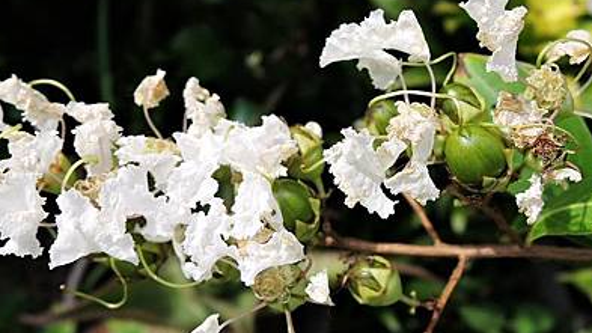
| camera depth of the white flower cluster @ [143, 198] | 23 centimeters |
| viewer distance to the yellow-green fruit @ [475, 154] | 23 centimeters |
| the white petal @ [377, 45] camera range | 23 centimeters |
